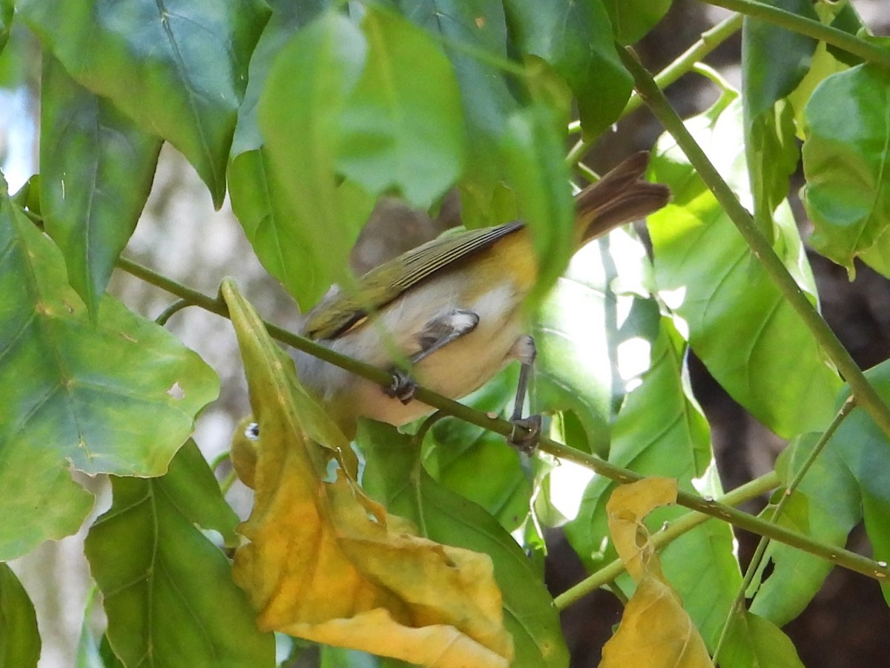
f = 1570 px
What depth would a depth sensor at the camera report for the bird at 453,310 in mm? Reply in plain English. Somewhere near 343 mm.
